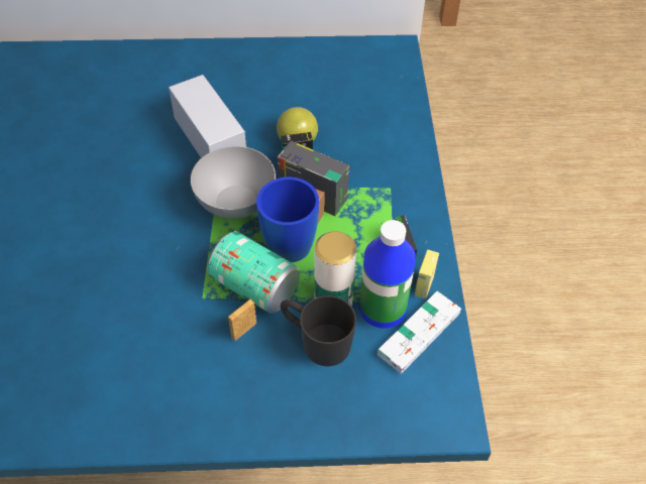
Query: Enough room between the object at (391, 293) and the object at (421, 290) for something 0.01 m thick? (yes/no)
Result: yes
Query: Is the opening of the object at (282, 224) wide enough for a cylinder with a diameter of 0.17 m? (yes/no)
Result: no
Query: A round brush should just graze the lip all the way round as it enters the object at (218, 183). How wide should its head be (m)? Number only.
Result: 0.12
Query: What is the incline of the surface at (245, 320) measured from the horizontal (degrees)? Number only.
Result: 90
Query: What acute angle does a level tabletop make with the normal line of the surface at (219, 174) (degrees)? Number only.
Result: 40
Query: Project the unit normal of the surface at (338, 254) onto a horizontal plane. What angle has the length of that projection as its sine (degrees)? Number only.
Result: 1
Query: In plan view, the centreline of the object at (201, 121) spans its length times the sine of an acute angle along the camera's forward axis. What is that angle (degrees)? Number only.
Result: 60
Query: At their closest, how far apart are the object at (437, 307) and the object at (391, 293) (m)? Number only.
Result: 0.01
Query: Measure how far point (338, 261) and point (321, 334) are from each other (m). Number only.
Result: 0.13
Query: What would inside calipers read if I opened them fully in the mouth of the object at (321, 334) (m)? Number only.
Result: 0.07
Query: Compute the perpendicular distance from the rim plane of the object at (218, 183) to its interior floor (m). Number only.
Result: 0.05
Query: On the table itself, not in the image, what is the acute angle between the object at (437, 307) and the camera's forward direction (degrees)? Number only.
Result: 42
